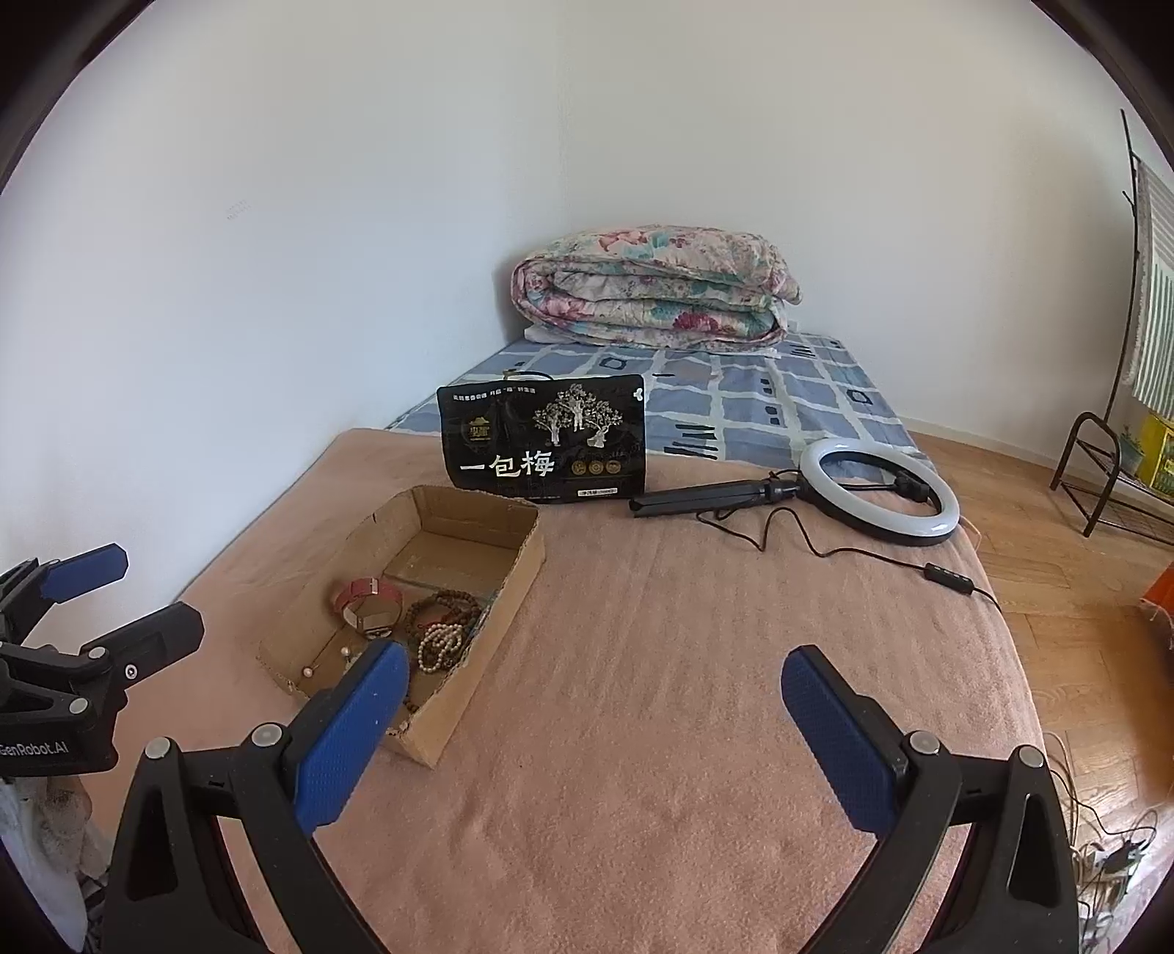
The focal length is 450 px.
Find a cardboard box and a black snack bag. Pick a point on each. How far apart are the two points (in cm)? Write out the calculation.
Cardboard box: pixel (434, 538), depth ≈ 48.4 cm
Black snack bag: pixel (548, 442), depth ≈ 51.1 cm
Offset in the image plane ≈ 16.7 cm
Depth offset = 51.1 − 48.4 = 2.7 cm
Total distance = √(offset in the image plane² + depth offset²) = √(16.7² + 2.7²) = 16.9 cm
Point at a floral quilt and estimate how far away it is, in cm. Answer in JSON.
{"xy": [654, 286], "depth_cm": 103.4}
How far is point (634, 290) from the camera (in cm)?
105.1
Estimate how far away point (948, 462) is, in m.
1.26
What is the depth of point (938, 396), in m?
1.34
